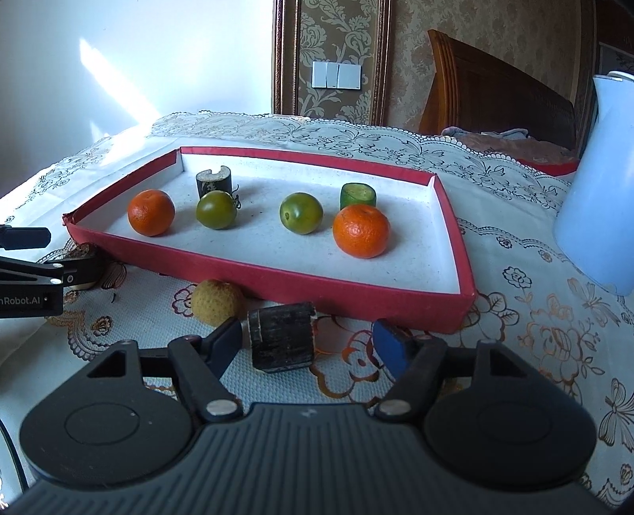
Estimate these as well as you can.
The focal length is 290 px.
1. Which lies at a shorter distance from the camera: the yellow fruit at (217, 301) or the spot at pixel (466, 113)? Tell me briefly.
Should be the yellow fruit at (217, 301).
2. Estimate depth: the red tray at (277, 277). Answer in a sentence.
Its depth is about 0.161 m.
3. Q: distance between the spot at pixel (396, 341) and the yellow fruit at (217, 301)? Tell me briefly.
0.097 m or so.
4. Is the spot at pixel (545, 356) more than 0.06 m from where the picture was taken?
yes
